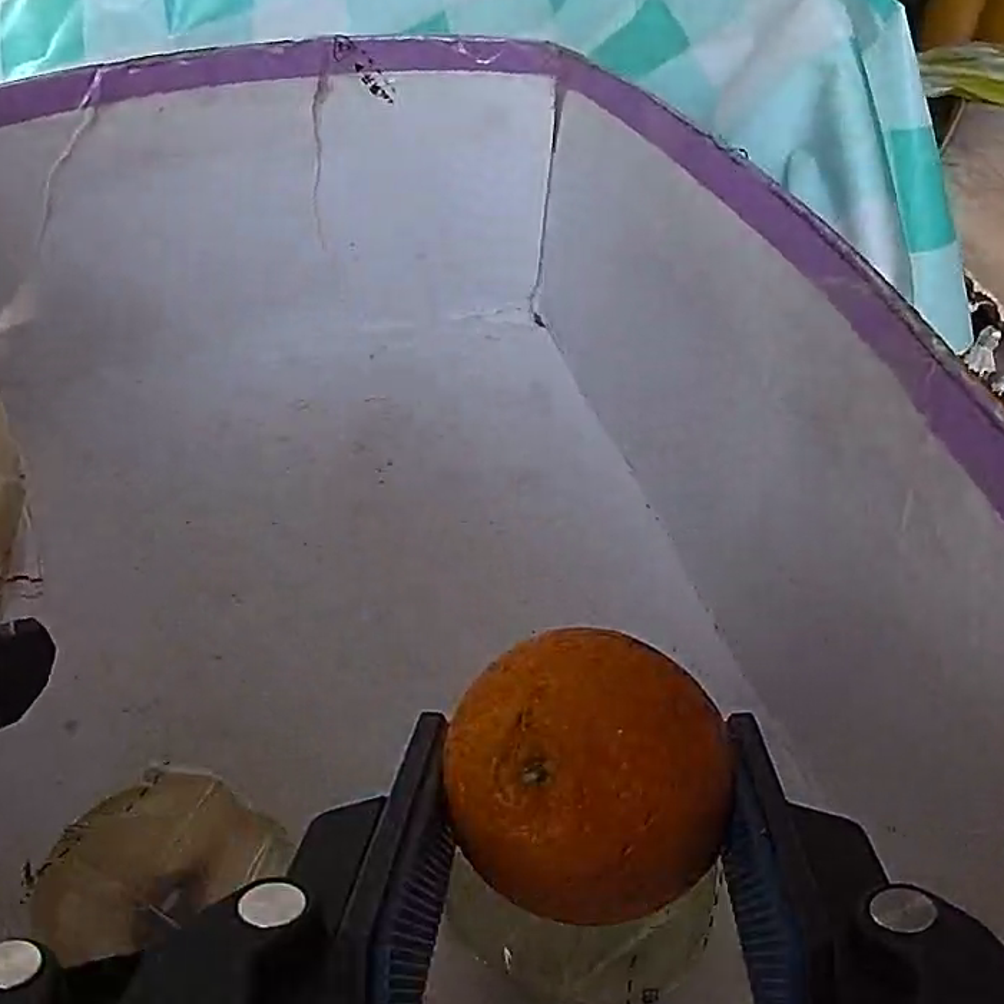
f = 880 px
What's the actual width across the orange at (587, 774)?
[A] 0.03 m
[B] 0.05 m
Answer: [A]
